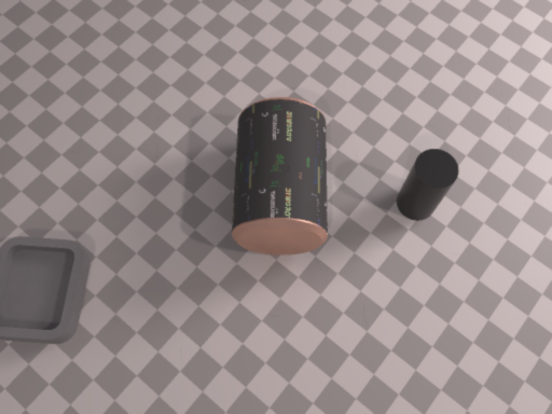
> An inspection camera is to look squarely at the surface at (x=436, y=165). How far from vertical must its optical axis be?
0°
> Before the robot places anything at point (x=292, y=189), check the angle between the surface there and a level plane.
13°
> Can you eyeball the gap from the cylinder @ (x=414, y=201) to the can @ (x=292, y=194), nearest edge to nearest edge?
6.4 centimetres
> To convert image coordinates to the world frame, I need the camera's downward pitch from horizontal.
67°
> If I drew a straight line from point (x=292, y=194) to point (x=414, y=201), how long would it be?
10.8 centimetres
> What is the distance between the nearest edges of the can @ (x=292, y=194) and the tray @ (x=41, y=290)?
11.9 centimetres
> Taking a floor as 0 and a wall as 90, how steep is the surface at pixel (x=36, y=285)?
0°
